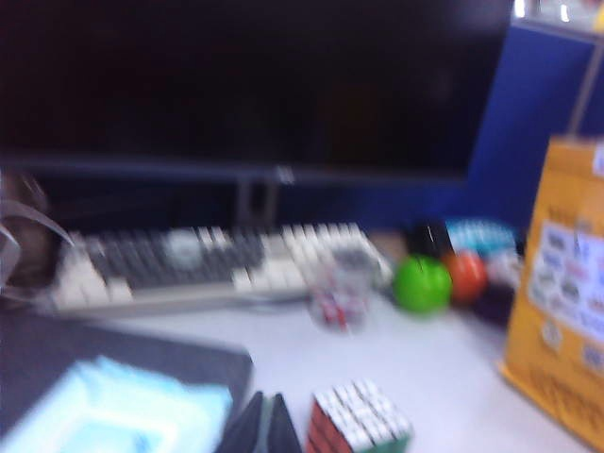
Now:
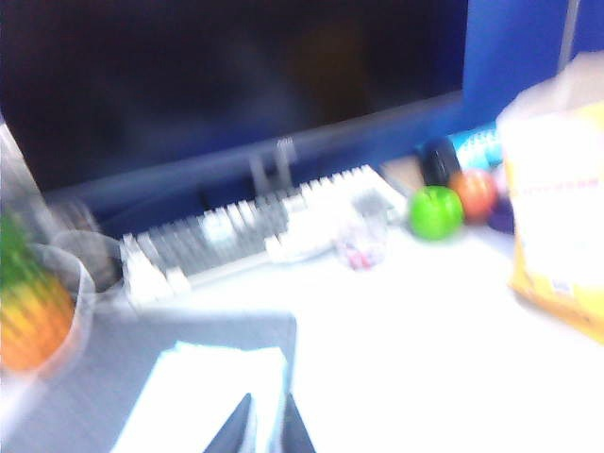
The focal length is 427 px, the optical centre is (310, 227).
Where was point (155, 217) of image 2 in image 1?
[114, 222]
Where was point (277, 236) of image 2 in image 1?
[247, 268]
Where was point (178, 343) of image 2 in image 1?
[101, 356]
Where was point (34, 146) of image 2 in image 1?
[5, 89]
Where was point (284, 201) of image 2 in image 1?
[262, 236]
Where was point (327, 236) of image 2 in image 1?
[302, 280]
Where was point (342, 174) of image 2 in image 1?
[328, 225]
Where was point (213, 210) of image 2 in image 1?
[182, 228]
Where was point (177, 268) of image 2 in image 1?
[123, 278]
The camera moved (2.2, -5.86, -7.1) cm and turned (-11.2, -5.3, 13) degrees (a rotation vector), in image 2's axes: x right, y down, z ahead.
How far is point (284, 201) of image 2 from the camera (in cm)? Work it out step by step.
Same point in image 1: (262, 236)
Lens distortion: small
Corrected for the turn = (262, 236) rotated by (11.2, 5.3, -13) degrees = (295, 159)
Shift in y = 159 − 201 = -42 px
Pixels from centre = 159 − 227 = -68 px
Depth = (focal length × move down − pixels from centre × move ahead) ÷ shift = (427 × (-5.86) − (-68) × (-7.1)) ÷ (-42) = (-2502.22 − 482.8) ÷ (-42) = -2985.02 ÷ (-42) = 71.1 cm
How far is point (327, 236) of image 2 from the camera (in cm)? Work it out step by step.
Same point in image 1: (302, 280)
Lens distortion: small
Corrected for the turn = (302, 280) rotated by (11.2, 5.3, -13) degrees = (344, 193)
Shift in y = 193 − 236 = -43 px
Pixels from centre = 193 − 227 = -34 px
Depth = (focal length × move down − pixels from centre × move ahead) ÷ shift = (427 × (-5.86) − (-34) × (-7.1)) ÷ (-43) = (-2502.22 − 241.4) ÷ (-43) = -2743.62 ÷ (-43) = 63.8 cm
